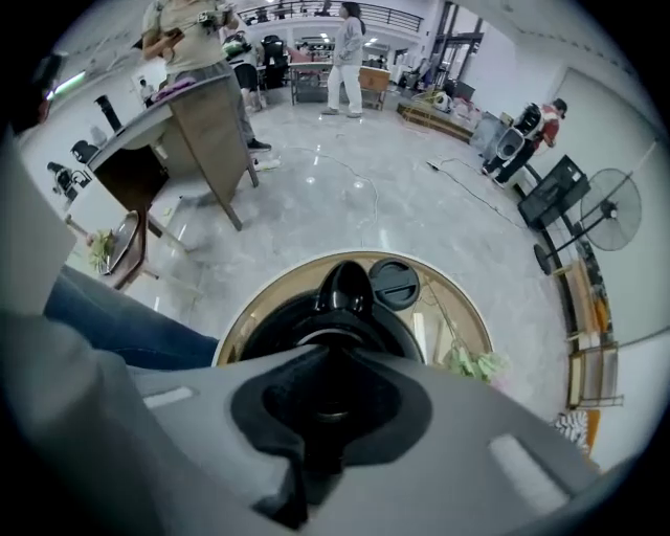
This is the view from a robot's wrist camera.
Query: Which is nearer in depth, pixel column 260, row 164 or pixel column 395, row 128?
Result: pixel column 260, row 164
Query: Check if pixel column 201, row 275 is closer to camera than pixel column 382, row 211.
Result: Yes.
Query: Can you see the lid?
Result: Yes.
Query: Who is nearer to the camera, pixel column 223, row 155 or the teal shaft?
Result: Not visible.
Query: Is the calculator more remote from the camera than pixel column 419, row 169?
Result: Not in view.
